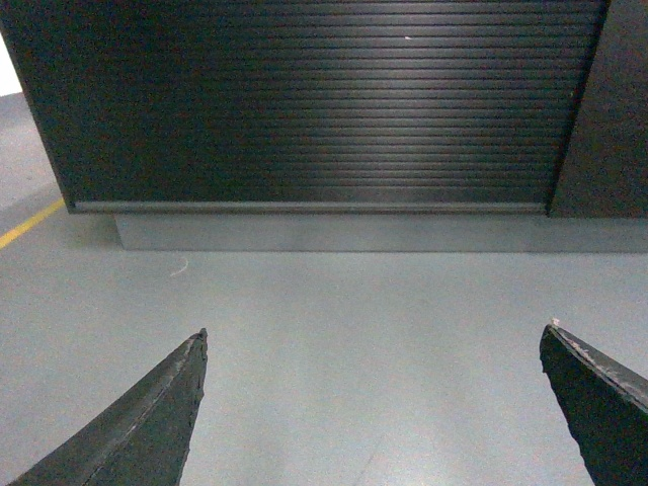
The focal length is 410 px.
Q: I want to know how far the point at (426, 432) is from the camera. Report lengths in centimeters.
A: 72.0cm or so.
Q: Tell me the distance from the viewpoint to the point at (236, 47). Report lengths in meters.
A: Its depth is about 0.910m.
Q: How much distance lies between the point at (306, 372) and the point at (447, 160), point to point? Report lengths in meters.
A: I get 0.623m.
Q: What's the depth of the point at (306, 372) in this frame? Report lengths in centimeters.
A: The depth is 84.3cm.
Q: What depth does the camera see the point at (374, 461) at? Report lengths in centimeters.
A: About 67.9cm.
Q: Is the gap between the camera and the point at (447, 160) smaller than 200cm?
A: Yes.
